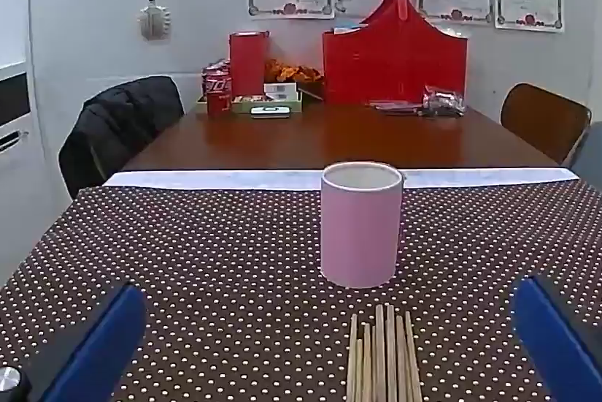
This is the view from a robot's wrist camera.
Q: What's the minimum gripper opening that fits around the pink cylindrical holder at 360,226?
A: about 73 millimetres
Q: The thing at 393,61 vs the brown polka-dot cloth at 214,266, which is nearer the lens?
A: the brown polka-dot cloth
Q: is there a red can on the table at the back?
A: yes, there is
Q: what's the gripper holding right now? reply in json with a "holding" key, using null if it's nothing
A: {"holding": null}
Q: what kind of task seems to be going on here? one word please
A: tidying
